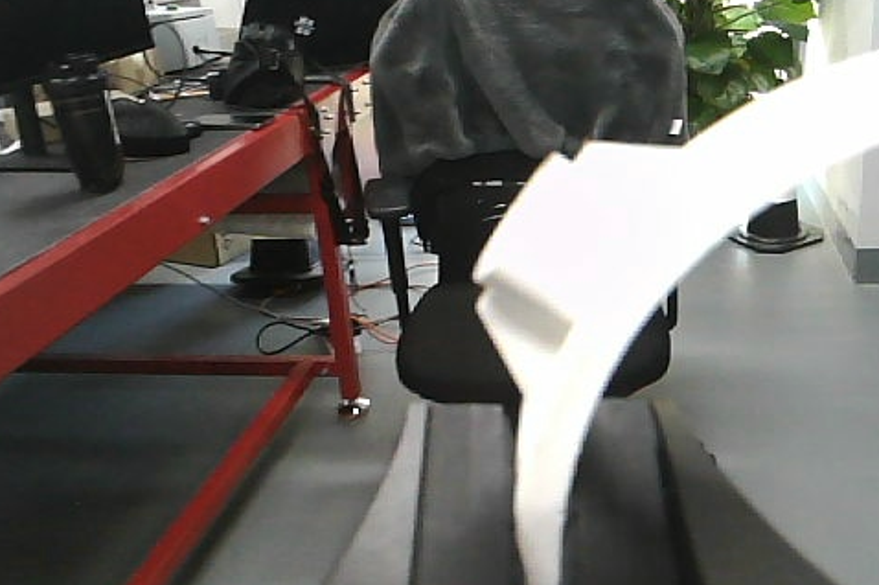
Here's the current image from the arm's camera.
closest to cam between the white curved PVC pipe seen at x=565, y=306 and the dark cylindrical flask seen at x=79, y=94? white curved PVC pipe
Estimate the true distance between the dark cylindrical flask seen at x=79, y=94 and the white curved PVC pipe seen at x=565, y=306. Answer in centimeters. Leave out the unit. 145.6
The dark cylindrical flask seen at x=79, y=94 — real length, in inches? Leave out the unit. 8.1
